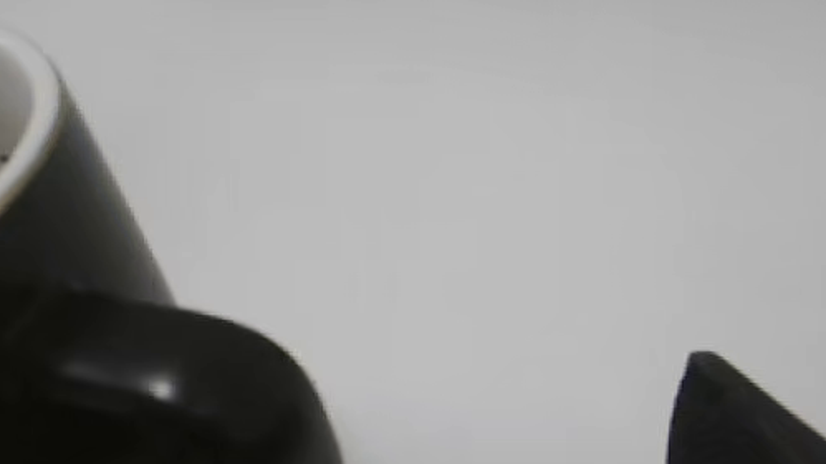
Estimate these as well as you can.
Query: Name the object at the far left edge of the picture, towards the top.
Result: A dark mug
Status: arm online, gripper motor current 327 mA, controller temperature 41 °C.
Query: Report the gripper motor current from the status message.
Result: 327 mA
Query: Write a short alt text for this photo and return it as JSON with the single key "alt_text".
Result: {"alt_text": "Close-up of a dark mug with a white rim on a plain pale surface, with dark gripper parts at the bottom edge."}
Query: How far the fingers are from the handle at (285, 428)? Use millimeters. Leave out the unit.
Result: 39
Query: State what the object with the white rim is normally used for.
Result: Holding drinks
